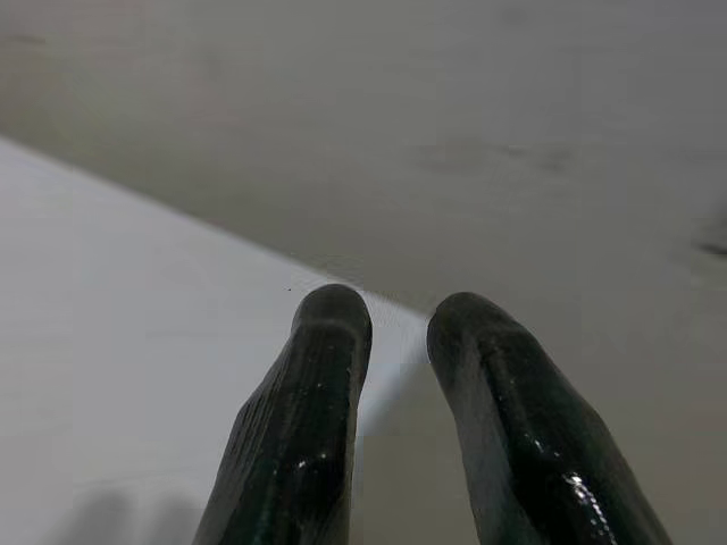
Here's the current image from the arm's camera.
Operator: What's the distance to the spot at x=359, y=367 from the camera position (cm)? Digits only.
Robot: 7.5
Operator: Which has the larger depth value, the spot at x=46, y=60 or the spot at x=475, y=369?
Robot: spot at x=46, y=60
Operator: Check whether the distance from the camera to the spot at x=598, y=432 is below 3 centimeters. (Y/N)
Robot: N
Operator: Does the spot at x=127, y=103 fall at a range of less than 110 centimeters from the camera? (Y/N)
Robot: Y
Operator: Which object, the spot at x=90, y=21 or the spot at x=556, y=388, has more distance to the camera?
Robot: spot at x=90, y=21
